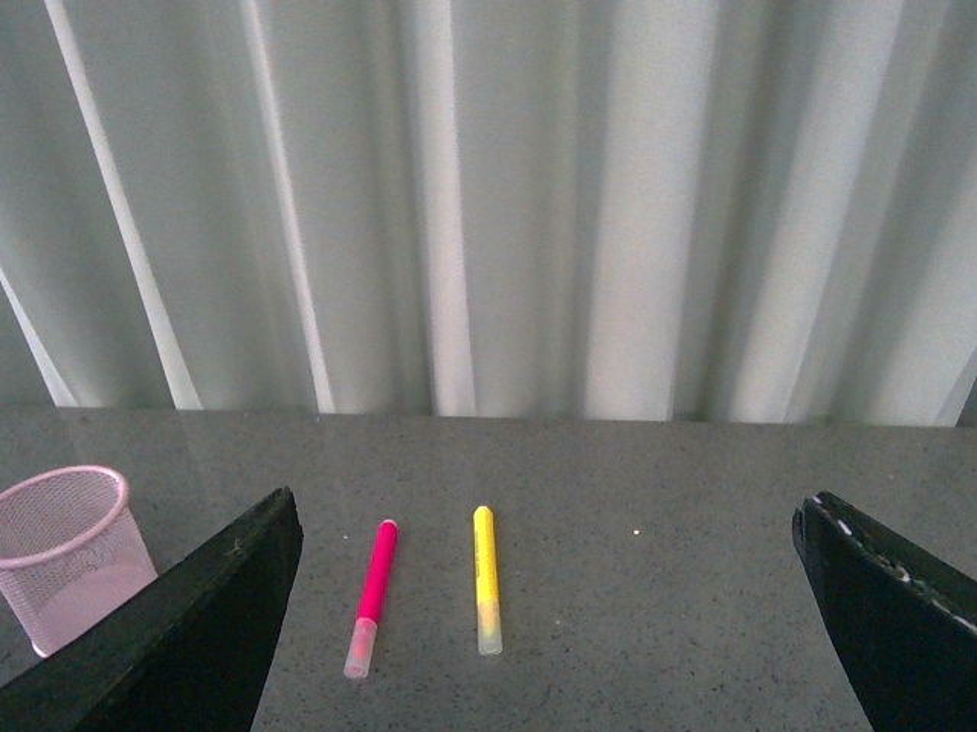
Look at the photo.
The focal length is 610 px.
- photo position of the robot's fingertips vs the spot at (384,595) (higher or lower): higher
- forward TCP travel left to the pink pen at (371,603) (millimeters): 214
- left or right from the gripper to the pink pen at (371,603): left
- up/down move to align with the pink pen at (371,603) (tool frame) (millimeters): down 286
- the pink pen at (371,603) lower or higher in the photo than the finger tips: lower
